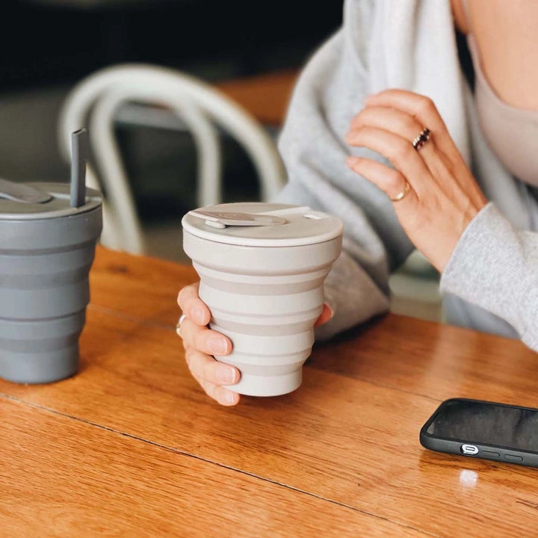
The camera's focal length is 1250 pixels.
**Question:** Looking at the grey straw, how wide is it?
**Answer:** 0.9 cm

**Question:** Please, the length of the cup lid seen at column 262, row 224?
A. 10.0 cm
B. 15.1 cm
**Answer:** A

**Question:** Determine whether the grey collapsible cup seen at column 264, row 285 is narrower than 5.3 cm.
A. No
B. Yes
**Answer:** A

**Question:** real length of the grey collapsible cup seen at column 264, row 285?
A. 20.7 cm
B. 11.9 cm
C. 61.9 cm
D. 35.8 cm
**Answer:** B

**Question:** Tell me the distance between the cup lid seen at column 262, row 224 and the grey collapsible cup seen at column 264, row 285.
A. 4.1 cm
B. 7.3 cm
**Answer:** A

